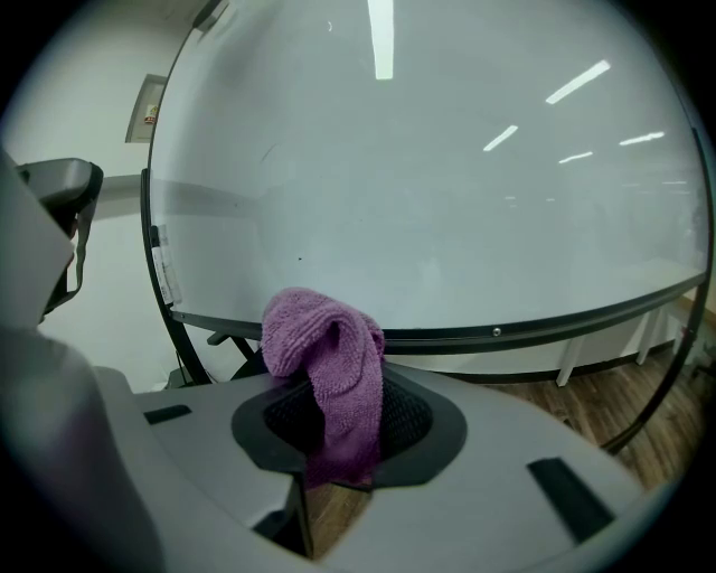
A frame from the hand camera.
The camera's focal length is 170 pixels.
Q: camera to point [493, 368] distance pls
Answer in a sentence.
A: The estimated depth of point [493, 368] from the camera is 66.1 cm.
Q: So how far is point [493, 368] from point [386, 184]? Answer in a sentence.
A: A string stretched from point [493, 368] to point [386, 184] would measure 100.0 cm.
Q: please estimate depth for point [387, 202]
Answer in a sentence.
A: As far as I can tell, point [387, 202] is 30.6 cm from the camera.
